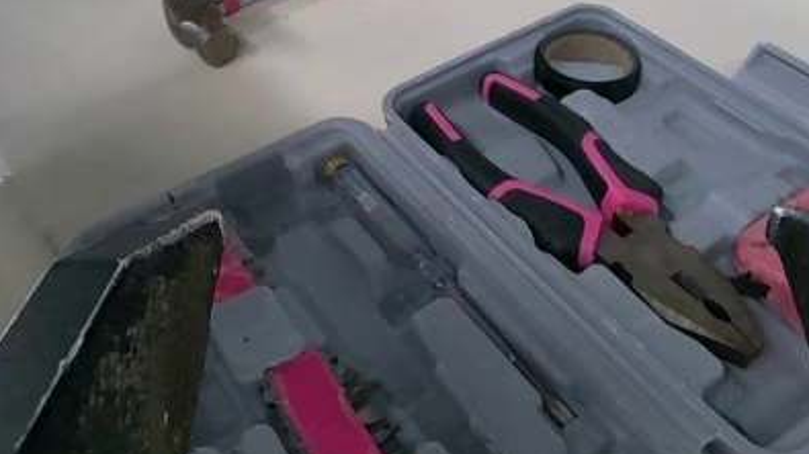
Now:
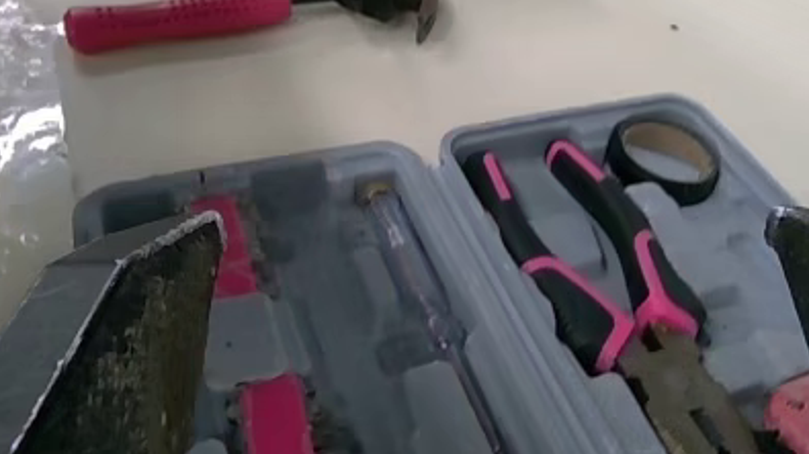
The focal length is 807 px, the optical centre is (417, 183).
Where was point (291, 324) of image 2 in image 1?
[296, 304]
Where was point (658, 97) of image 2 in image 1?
[567, 10]
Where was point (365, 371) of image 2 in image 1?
[375, 327]
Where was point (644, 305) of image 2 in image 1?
[606, 199]
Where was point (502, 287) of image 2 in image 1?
[477, 218]
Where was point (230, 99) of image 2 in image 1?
[170, 120]
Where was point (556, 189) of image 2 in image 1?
[498, 118]
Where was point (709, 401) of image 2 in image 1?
[685, 264]
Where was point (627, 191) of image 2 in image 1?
[563, 102]
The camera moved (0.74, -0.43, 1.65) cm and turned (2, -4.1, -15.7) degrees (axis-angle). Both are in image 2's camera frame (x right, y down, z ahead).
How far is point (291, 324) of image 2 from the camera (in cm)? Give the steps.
Same point in image 1: (296, 304)
Lens distortion: small
Corrected for the turn = (296, 304) rotated by (-2, 4.1, 15.7) degrees = (322, 302)
Shift in x = 322 - 291 = 31 px
Pixels from centre = 322 - 417 = -95 px
Depth = (focal length × move right - pixels from centre × move ahead) / shift = (807 × 0.74 - (-95) × 1.65) / 31 = (597.18 - (-156.75)) / 31 = 753.93 / 31 = 24.3 cm
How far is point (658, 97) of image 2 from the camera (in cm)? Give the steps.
Same point in image 1: (567, 10)
Lens distortion: small
Corrected for the turn = (567, 10) rotated by (-2, 4.1, 15.7) degrees = (664, 91)
Shift in x = 664 - 658 = 6 px, too small to triangulate
Depth by eye ≈ 33.7 cm
